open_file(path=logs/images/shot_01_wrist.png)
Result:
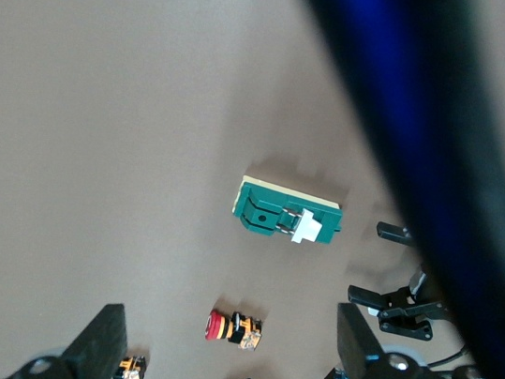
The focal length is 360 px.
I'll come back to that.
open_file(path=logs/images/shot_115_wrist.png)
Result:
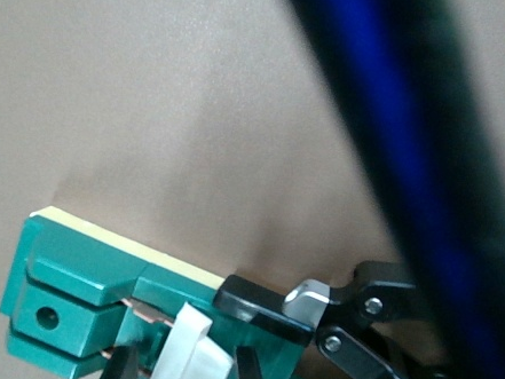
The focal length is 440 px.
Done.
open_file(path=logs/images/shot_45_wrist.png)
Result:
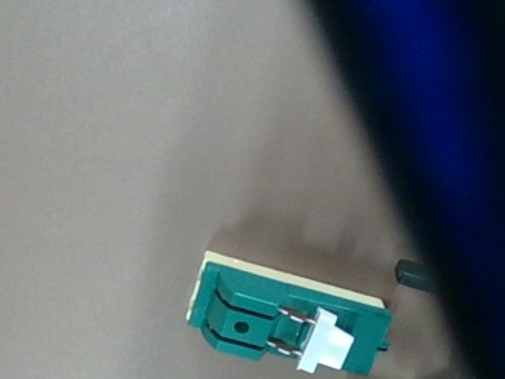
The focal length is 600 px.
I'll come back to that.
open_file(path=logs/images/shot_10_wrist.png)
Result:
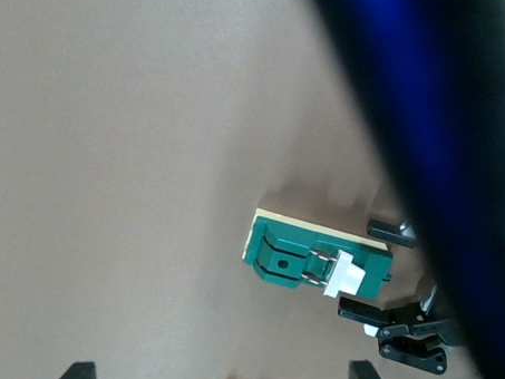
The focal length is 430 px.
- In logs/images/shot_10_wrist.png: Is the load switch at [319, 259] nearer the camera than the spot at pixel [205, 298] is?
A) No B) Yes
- B)
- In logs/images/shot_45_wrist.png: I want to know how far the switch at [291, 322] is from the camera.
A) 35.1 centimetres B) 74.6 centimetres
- A)
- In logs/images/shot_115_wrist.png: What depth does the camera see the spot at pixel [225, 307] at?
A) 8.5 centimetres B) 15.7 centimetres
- B)
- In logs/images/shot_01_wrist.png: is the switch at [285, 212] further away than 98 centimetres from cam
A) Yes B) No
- B)
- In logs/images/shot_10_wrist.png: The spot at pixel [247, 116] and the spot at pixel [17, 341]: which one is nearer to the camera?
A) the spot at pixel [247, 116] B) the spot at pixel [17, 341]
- A)
